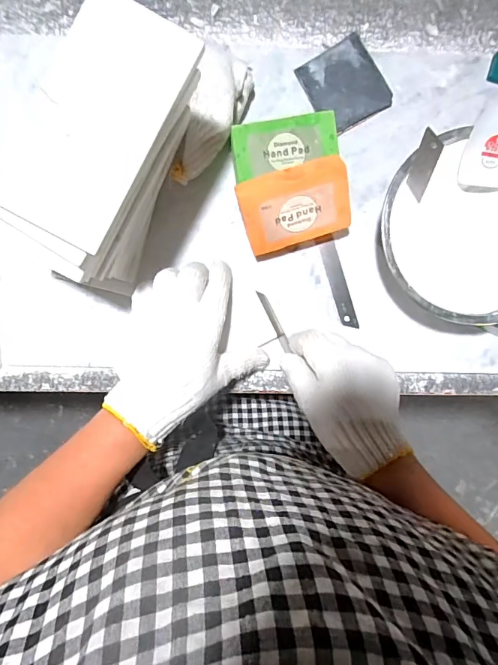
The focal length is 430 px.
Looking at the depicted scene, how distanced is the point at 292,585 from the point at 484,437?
4.282ft

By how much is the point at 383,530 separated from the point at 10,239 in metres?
0.393

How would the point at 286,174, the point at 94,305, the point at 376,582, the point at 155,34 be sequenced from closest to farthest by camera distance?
the point at 376,582, the point at 155,34, the point at 286,174, the point at 94,305

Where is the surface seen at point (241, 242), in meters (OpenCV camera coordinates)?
(-0.007, -0.087, 0.420)

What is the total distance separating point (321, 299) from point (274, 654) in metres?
0.320

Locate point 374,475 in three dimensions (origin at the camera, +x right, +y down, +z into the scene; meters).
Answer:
(0.097, 0.110, 0.335)

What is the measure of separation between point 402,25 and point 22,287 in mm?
446

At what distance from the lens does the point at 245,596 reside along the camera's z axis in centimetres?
16.2

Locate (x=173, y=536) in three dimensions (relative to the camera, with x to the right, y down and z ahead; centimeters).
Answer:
(-3.3, 8.9, 19.1)

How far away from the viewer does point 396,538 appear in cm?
21.4

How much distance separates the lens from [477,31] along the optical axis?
42.9 centimetres

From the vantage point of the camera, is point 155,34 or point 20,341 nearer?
point 155,34

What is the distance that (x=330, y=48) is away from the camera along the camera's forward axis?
0.411 metres

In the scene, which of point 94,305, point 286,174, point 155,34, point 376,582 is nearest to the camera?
point 376,582

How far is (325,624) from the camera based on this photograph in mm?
151

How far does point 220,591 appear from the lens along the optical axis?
0.544ft

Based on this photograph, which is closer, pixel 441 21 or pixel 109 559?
pixel 109 559

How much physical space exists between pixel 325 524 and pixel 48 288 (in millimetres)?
332

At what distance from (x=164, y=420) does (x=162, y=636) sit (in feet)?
0.666

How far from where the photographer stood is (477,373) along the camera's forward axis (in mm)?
437

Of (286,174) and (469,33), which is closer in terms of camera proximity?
(286,174)

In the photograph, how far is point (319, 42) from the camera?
42.1 centimetres

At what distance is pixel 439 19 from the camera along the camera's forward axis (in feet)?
1.398
